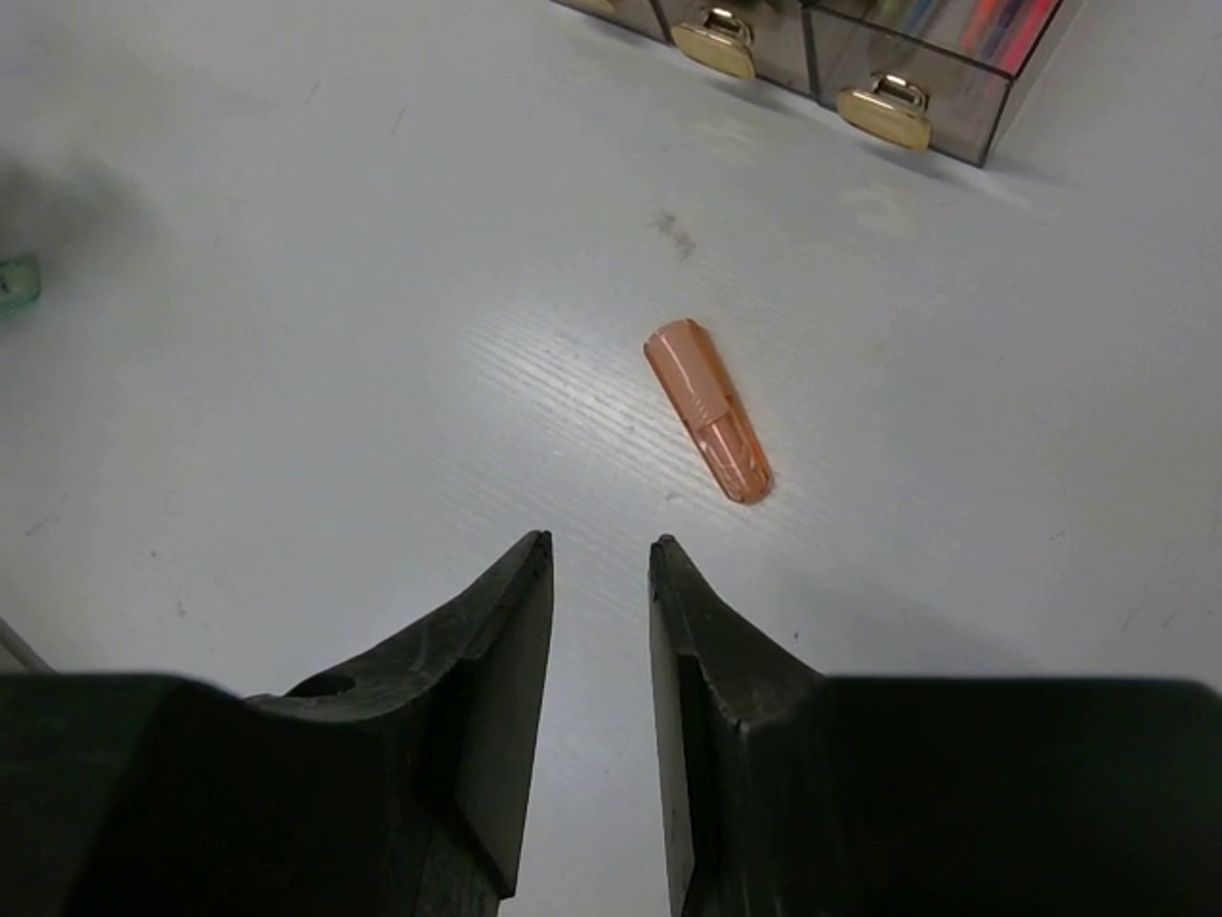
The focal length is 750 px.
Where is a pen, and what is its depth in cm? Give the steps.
Pixel: (709, 407)
Edge pixels: (666, 326), (761, 500)
Apparent size = √((761 − 666)² + (500 − 326)²) = 198 px
True size ≈ 8.7 cm
Distance from the camera = focal length × true size ÷ apparent size = 750 × 8.7 ÷ 198 = 33.0 cm
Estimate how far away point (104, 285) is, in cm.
46.0
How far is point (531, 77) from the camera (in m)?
0.380
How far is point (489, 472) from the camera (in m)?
0.364
